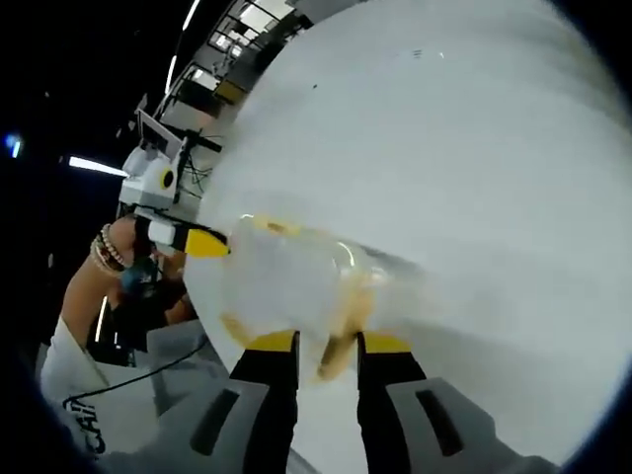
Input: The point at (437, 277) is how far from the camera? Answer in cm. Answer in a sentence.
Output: The estimated depth of the point at (437, 277) from the camera is 14.7 centimetres.
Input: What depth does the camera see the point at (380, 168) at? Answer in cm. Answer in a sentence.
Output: Seen from the camera, the point at (380, 168) lies at a depth of 20.4 centimetres.
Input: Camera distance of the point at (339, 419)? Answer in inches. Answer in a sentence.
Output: The point at (339, 419) is at a depth of 6.4 inches.
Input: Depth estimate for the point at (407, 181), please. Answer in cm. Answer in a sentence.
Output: From where the picture was taken, the point at (407, 181) is about 18.2 centimetres away.
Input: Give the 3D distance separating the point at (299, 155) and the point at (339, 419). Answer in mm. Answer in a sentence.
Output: The real-world distance between the point at (299, 155) and the point at (339, 419) is approximately 357 millimetres.
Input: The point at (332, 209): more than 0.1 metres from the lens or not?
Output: yes
